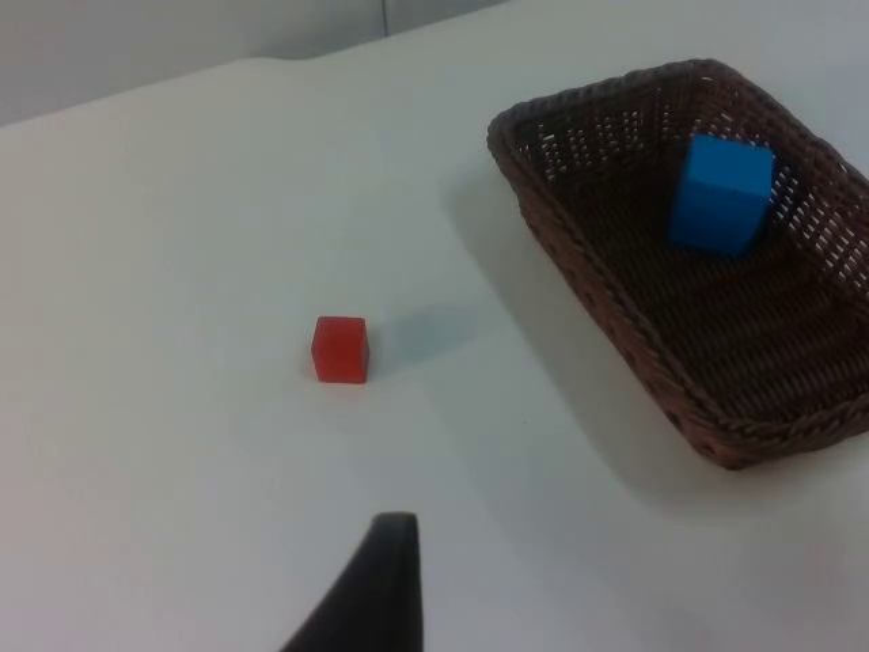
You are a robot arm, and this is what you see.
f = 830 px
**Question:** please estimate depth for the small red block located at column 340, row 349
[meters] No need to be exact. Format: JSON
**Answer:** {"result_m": 0.48}

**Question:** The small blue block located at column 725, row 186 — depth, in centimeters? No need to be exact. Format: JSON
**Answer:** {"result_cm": 50}

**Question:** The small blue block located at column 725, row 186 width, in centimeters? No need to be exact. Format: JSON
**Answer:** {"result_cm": 5}

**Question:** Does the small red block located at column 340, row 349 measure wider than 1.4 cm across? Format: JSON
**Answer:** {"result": true}

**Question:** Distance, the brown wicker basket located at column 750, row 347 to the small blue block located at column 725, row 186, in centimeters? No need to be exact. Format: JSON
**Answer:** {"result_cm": 10}

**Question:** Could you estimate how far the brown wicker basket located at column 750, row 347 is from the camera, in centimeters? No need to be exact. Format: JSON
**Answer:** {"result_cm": 49}

